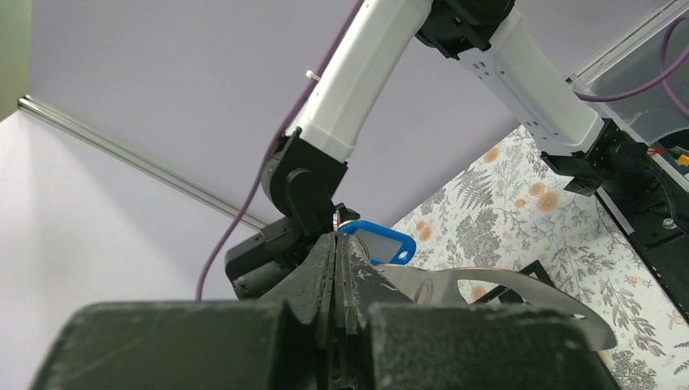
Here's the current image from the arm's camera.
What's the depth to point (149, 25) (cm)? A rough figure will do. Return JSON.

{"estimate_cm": 70}

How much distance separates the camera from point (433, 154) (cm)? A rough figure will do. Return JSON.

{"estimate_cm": 86}

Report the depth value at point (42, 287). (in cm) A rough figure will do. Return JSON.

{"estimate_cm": 65}

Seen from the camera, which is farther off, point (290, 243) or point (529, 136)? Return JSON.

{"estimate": "point (529, 136)"}

